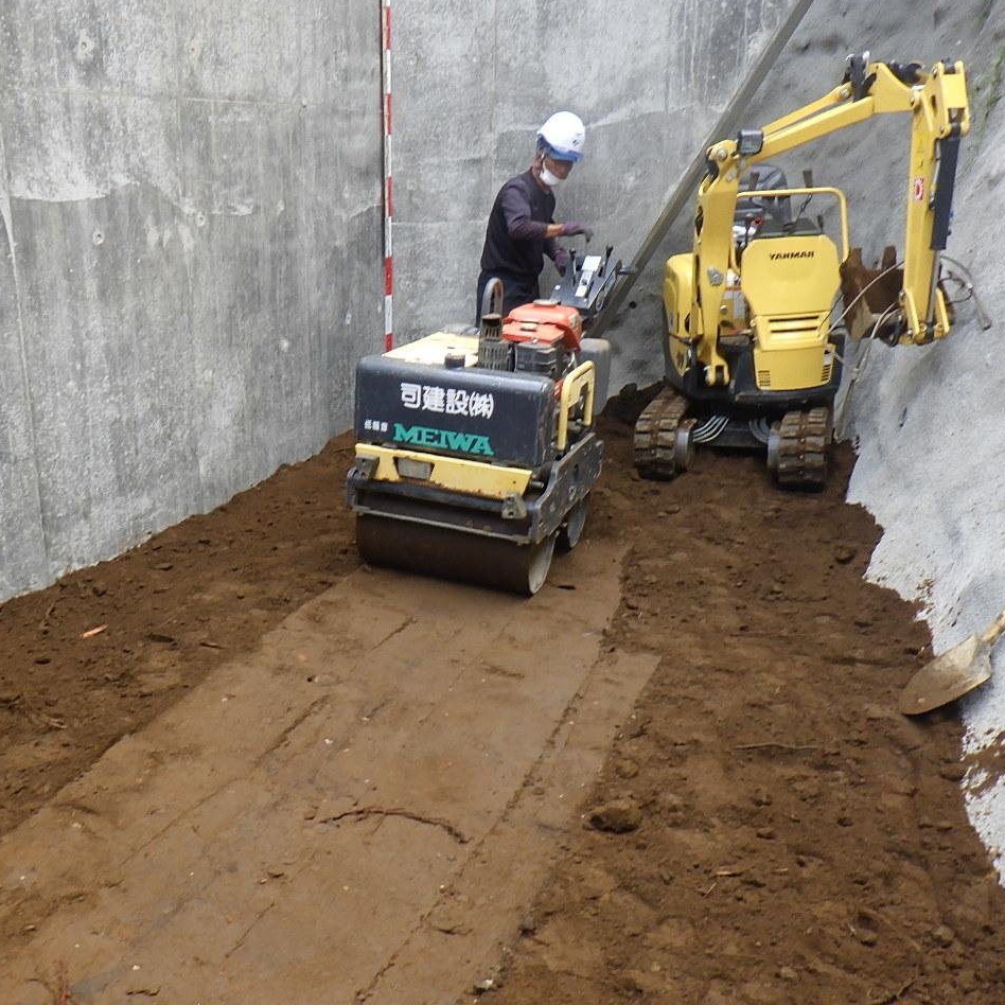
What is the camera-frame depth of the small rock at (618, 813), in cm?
365.2
